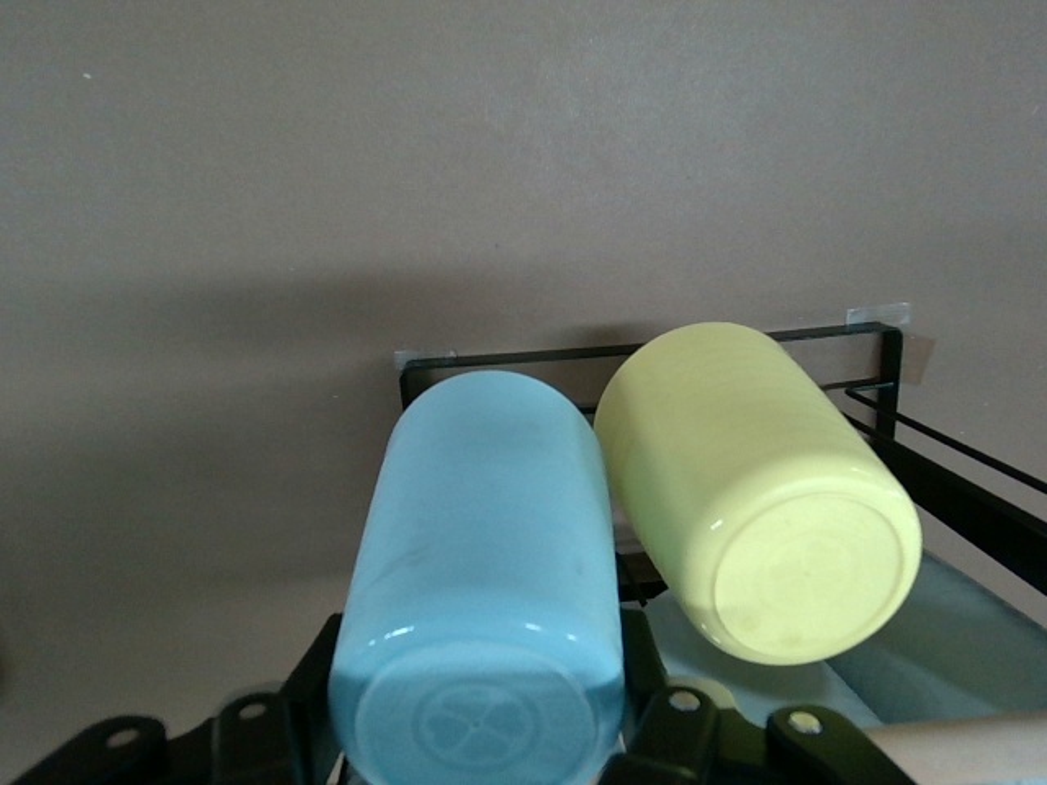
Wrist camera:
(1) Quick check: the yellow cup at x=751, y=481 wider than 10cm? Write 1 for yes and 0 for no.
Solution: 0
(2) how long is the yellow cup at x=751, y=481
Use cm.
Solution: The longest measurement of the yellow cup at x=751, y=481 is around 10.0cm.
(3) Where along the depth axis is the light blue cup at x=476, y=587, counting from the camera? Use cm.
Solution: In camera coordinates, the light blue cup at x=476, y=587 has a depth of 11.8cm.
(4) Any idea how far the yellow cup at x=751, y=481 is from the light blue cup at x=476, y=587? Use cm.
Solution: Taking depth into account, the yellow cup at x=751, y=481 and the light blue cup at x=476, y=587 are 6.2cm apart.
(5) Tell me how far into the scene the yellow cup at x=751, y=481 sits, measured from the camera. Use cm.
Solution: From the viewpoint of this photo, the yellow cup at x=751, y=481 is 13.5cm away.
